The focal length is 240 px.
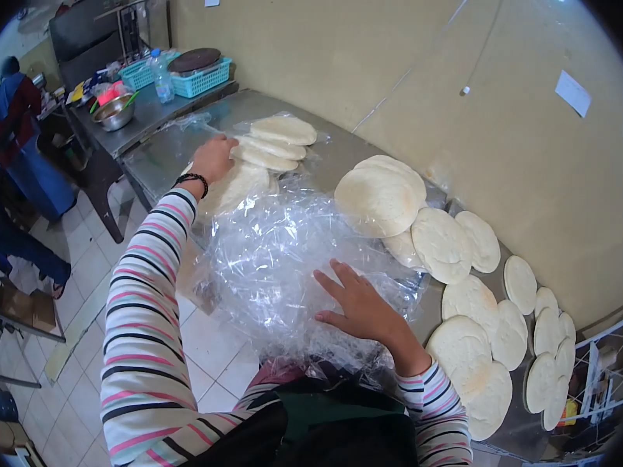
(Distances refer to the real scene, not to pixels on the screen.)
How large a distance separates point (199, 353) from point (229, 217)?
825 mm

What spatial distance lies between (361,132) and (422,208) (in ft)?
1.09

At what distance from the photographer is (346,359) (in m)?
0.36

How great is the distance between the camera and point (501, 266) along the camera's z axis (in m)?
0.57

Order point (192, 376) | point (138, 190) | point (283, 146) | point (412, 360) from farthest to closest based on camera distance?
1. point (192, 376)
2. point (138, 190)
3. point (283, 146)
4. point (412, 360)

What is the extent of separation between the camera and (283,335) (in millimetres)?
364

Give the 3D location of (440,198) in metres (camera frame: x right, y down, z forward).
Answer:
(0.400, -0.110, 0.658)

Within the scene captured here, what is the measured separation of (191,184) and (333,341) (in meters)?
0.34

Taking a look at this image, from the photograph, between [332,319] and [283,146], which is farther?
[283,146]

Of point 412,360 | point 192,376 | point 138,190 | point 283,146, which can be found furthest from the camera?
point 192,376

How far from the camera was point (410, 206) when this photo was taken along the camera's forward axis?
0.53 meters

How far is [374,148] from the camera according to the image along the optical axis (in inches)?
28.88

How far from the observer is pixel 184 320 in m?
0.97

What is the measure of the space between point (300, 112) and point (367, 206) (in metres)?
0.51

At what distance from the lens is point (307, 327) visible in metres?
0.37

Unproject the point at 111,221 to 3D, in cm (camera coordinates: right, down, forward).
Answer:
(-102.4, -7.4, 90.8)

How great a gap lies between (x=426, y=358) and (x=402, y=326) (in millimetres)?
65

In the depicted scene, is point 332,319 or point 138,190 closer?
point 332,319

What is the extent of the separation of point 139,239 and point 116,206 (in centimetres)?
141.0

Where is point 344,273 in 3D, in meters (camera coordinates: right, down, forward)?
(0.052, 0.063, 0.369)

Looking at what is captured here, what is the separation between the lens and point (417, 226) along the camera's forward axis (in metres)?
0.53

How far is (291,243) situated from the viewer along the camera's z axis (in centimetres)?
42.7

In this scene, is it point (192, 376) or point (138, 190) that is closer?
point (138, 190)
